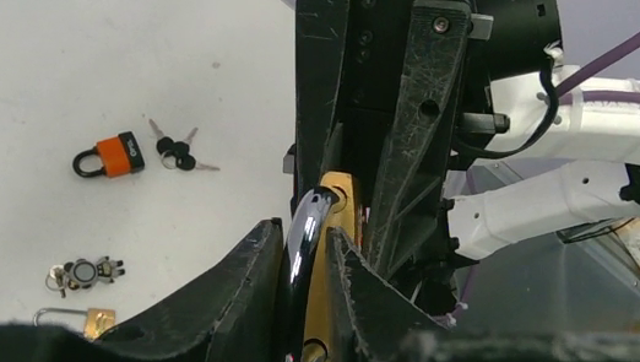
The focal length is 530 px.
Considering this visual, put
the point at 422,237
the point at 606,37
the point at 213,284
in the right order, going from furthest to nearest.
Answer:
the point at 606,37
the point at 422,237
the point at 213,284

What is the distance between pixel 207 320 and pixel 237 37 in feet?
2.383

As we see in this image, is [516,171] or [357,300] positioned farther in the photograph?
[516,171]

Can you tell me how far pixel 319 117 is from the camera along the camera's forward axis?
208mm

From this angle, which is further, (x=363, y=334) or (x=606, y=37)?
(x=606, y=37)

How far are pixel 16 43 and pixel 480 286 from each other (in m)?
0.694

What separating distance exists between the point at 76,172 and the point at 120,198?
0.179 feet

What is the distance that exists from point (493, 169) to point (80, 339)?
913mm

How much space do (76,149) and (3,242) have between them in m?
0.127

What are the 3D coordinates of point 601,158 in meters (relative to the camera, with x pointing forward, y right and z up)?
(0.397, 0.212, 0.017)

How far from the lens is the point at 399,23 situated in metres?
0.213

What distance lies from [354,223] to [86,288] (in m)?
0.459

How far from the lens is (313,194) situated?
0.149 metres

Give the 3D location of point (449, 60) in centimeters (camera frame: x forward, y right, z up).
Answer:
(20.0, 4.9, 4.6)

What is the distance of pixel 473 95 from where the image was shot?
1.028ft

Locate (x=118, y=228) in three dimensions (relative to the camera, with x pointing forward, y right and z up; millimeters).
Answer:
(586, -223, -53)

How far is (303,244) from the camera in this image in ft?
0.426

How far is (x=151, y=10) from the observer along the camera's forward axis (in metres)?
0.714

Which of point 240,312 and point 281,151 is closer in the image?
point 240,312

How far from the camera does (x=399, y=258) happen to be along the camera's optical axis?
8.65 inches

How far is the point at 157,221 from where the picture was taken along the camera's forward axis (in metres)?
0.609

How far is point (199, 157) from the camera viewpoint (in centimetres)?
66.4

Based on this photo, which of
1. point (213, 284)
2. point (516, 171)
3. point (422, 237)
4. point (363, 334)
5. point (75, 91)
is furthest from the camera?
point (516, 171)
